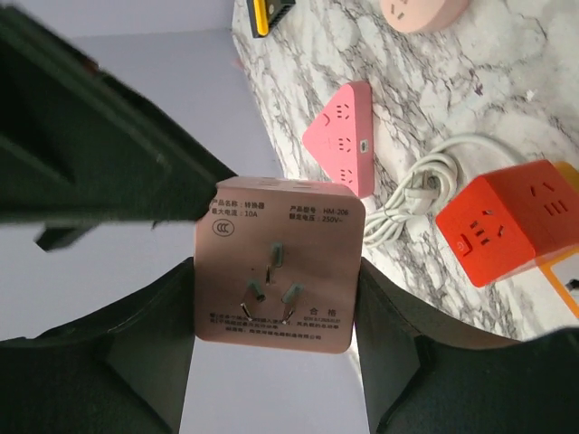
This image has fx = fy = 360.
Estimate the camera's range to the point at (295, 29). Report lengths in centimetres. Close to 58.2 cm.
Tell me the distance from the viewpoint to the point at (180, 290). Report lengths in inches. Estimated at 4.5 in.
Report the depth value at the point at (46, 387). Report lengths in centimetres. Its depth is about 5.4 cm.
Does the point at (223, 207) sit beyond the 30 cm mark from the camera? Nope.
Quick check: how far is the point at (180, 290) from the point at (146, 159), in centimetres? Around 4.5 cm, point to point.
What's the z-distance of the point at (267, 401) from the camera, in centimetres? Approximately 64.5 cm.
